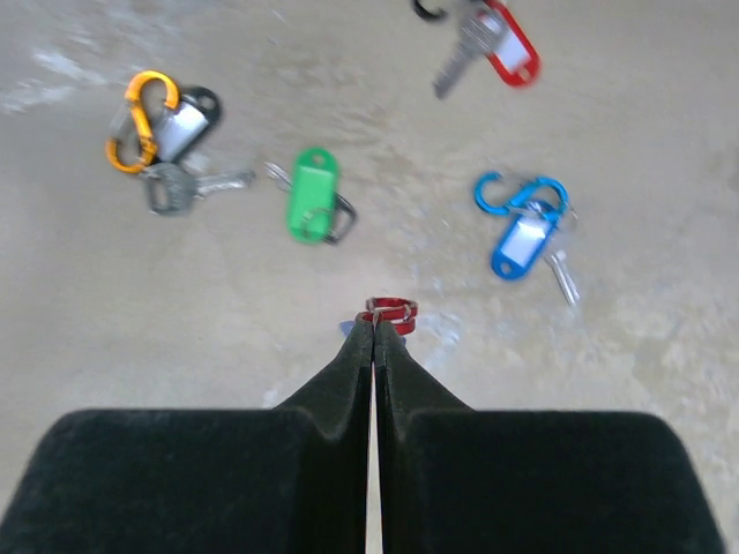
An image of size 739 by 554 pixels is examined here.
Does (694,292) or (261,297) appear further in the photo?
(694,292)

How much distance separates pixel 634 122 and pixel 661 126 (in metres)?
0.017

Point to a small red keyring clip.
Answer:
(390, 312)

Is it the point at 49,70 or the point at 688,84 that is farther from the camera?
the point at 688,84

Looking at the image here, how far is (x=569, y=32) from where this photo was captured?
9.60 inches

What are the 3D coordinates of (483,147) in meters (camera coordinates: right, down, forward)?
(0.057, -0.073, 0.244)

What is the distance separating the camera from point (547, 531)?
2.9cm

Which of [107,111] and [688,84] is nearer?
[107,111]

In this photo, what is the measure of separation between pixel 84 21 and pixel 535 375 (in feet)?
0.972

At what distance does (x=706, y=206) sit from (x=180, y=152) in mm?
295

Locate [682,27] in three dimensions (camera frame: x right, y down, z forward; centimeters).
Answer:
(17.2, -14.4, 25.1)

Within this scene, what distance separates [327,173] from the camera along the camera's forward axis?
23.2cm

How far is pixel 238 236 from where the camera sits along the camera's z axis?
23.4cm

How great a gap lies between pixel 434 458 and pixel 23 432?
279mm

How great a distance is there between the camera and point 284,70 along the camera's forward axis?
8.98 inches

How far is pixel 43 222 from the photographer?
0.221 m

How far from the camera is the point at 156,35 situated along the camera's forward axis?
219 millimetres

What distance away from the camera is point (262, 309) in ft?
0.784
